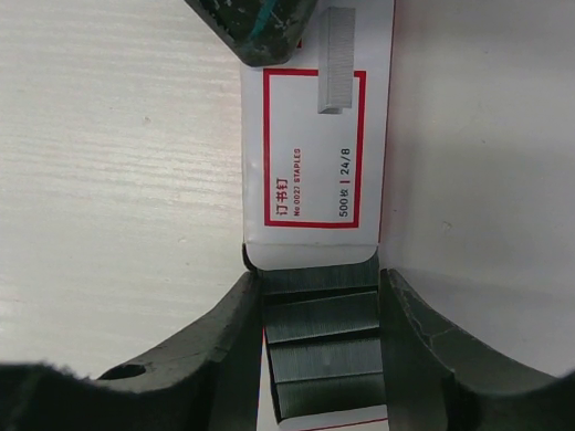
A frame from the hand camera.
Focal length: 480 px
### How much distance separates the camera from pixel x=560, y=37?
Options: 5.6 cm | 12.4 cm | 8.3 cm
12.4 cm

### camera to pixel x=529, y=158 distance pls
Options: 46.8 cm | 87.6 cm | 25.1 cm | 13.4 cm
13.4 cm

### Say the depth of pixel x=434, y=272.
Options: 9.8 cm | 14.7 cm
14.7 cm

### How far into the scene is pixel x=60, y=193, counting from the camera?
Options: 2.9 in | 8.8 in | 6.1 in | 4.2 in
6.1 in

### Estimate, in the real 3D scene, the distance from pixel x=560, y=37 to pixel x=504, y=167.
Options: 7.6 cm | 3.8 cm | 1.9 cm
3.8 cm

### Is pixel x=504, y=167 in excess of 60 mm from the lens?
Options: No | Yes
Yes

